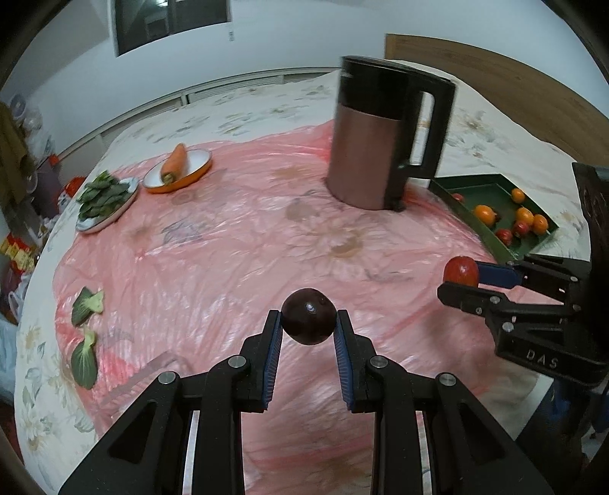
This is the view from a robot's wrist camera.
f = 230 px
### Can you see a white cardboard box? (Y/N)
N

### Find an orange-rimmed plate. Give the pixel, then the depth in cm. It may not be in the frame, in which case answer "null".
(198,168), 44 centimetres

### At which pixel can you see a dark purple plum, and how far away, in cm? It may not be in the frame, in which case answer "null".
(309,322), 10 centimetres

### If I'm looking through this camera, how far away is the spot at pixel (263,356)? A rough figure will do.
Close to 8 centimetres.

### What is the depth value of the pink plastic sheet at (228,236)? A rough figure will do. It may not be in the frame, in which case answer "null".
The depth is 31 centimetres.

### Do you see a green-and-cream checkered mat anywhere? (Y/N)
N

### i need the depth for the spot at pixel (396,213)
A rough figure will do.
Approximately 35 centimetres.

